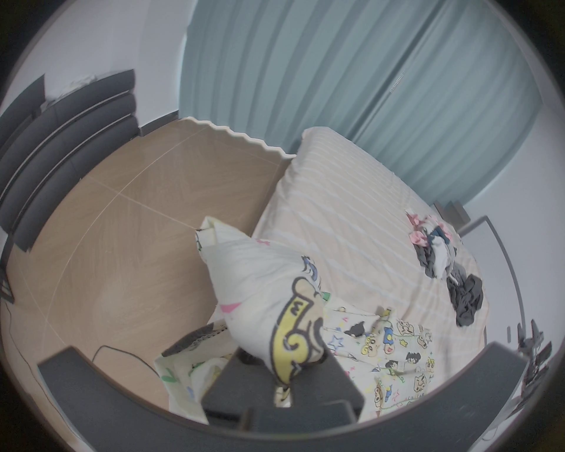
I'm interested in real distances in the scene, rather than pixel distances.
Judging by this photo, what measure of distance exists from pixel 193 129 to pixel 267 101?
732 millimetres

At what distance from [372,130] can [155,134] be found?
71.78 inches

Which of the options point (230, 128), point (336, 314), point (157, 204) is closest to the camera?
point (336, 314)

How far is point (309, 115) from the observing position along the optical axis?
3.506ft

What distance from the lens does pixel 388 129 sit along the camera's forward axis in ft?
3.14

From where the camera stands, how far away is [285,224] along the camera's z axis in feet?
1.12

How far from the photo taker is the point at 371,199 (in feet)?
1.84

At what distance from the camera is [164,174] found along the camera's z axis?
2.587 ft

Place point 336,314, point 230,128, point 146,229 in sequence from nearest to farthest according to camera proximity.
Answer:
point 336,314 → point 146,229 → point 230,128

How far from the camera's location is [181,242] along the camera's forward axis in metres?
0.63

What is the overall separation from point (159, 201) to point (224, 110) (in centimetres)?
105.1

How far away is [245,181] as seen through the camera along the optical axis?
1.00m

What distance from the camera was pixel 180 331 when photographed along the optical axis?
0.44 m

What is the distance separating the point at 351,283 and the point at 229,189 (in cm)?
84.7

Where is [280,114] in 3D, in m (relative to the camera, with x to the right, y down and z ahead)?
(-0.015, -0.943, 1.112)

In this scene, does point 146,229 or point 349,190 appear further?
point 146,229

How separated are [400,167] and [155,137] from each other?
2.21m

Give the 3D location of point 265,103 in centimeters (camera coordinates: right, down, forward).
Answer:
(-13.7, -102.3, 105.8)

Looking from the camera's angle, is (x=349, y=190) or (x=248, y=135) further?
(x=248, y=135)

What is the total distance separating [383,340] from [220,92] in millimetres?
1747

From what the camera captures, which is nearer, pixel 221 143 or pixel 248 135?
pixel 221 143

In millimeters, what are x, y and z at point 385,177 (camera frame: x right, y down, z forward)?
(663, -308, 839)

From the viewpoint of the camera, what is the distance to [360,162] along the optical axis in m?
0.79
